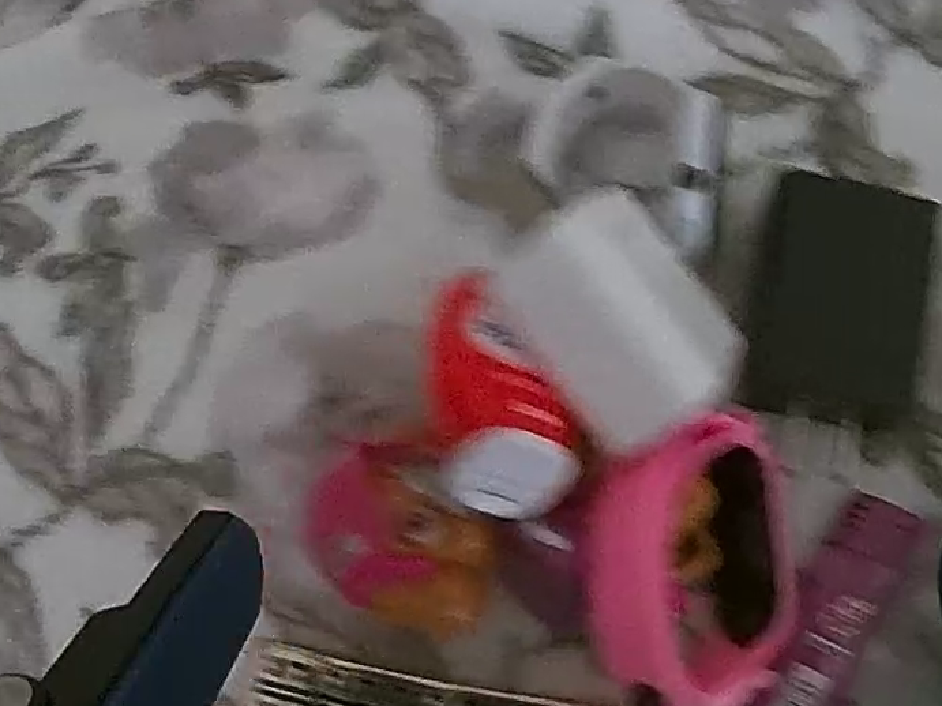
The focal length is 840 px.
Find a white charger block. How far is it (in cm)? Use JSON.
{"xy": [626, 318], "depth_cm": 14.8}
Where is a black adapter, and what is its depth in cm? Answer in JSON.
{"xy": [849, 304], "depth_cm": 17.9}
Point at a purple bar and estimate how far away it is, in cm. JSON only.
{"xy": [809, 656], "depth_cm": 16.5}
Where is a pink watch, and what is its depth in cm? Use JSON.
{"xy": [708, 574], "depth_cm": 17.8}
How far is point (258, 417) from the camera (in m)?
0.192
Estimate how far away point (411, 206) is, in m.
0.215
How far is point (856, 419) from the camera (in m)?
0.182
